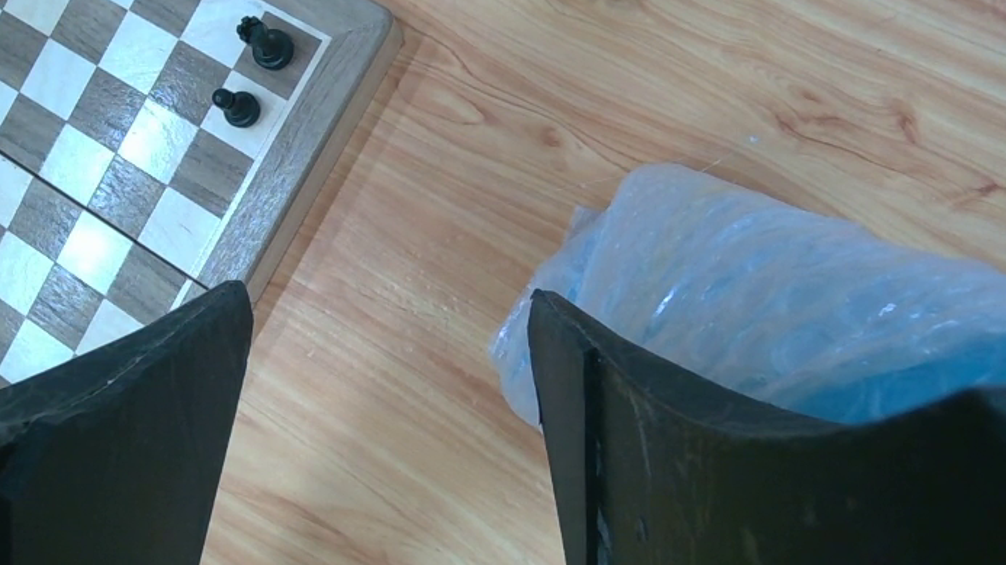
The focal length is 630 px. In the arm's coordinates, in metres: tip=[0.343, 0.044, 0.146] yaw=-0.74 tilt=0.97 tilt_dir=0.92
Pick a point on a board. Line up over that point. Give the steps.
Board: at (73, 61)
Going straight down, the gripper lands at: (443, 291)
Offset right in the image ≈ -0.171 m
Offset up in the image ≈ 0.108 m
Image right, in the arm's axes = (cos(yaw), sin(yaw)) = (cos(-0.74), sin(-0.74)) = (0.738, -0.674)
Image up, in the arm's axes = (-sin(yaw), cos(yaw)) = (0.674, 0.738)
Move = offset right · image right + offset up · image up = -0.171 · (0.738, -0.674) + 0.108 · (0.674, 0.738) = (-0.053, 0.195) m
New position = tip + move = (0.343, 0.044) + (-0.053, 0.195) = (0.290, 0.239) m
Distance to move = √((-0.053)² + 0.195²) = 0.202 m
Lined up before moving (within 0.02 m)? 0.202 ≥ 0.02, so no
